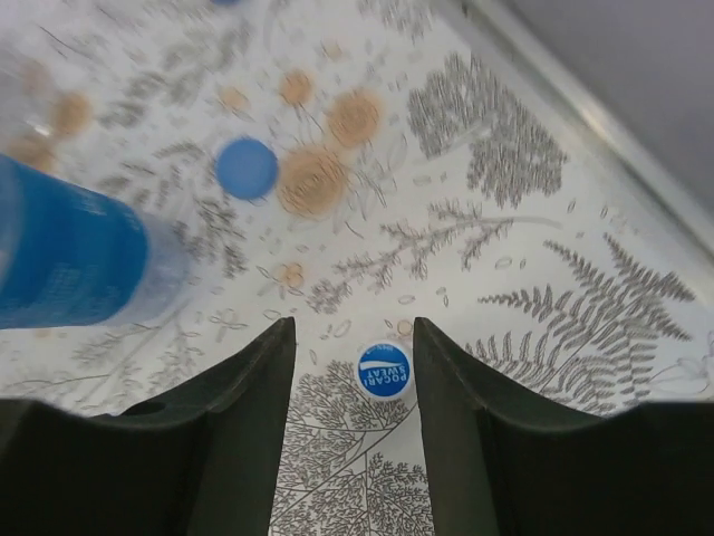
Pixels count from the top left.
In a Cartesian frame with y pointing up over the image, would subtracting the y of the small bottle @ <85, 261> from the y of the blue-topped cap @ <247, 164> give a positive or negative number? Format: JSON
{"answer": "positive"}
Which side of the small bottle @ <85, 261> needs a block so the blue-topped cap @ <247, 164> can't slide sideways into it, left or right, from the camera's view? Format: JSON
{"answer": "right"}
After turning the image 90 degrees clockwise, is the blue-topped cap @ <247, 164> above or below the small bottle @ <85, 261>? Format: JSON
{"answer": "below"}
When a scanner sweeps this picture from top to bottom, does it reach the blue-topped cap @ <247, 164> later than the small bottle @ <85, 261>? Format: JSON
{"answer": "no"}
